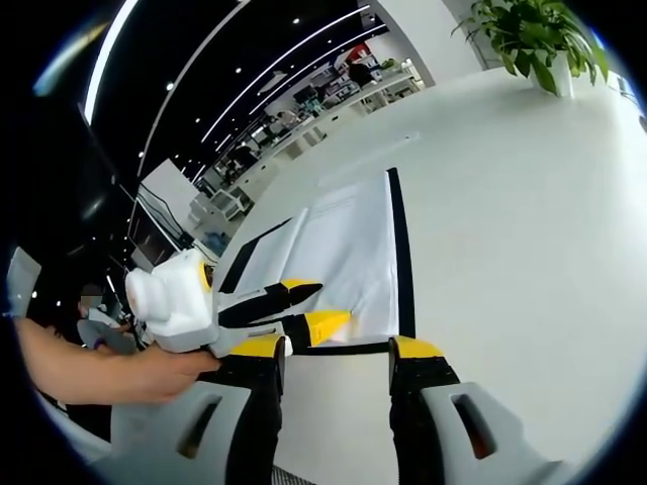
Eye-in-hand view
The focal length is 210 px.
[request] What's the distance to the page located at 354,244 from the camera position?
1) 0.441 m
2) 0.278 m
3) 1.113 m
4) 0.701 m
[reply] 2)
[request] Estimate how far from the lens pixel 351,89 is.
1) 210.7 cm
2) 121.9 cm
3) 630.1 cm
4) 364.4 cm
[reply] 4)
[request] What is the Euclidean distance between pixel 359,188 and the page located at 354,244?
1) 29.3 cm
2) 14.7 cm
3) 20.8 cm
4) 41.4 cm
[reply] 2)
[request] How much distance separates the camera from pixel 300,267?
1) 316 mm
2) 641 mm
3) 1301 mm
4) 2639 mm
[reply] 1)
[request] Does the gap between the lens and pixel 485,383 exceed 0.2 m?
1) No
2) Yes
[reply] 1)
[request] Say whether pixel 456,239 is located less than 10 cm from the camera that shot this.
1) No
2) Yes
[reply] 1)
